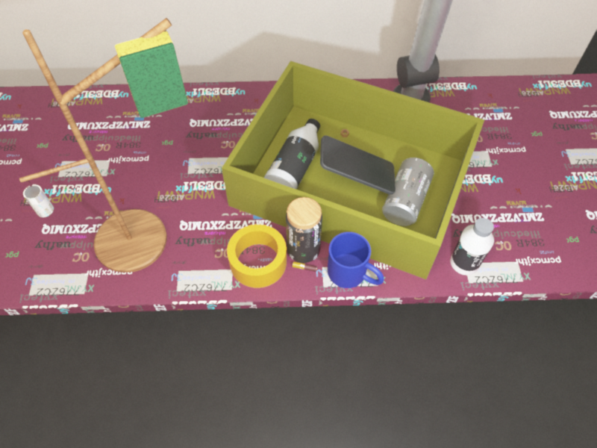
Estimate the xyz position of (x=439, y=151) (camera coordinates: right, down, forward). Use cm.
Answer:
(29.2, -15.0, 115.2)

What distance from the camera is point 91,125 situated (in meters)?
1.203

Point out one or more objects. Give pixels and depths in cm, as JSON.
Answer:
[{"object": "jar", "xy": [304, 229], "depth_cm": 92.8}, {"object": "phone", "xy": [357, 165], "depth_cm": 101.3}]

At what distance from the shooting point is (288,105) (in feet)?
3.912

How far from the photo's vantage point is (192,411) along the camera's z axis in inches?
67.39

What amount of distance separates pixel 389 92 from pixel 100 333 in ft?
4.209

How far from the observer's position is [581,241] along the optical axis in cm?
104.9

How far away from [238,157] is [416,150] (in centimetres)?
38.4

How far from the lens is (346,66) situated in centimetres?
145.9

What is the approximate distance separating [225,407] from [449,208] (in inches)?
42.72

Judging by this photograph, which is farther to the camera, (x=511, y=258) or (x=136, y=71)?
(x=511, y=258)

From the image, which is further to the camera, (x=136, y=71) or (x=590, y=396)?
(x=590, y=396)

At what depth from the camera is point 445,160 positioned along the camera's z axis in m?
1.148

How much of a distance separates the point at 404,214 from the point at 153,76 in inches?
20.31

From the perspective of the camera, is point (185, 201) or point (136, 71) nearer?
point (136, 71)

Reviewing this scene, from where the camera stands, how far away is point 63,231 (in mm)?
1061

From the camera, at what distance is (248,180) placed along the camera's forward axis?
98.7cm

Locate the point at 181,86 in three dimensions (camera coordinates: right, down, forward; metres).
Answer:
(-0.159, -0.187, 0.759)
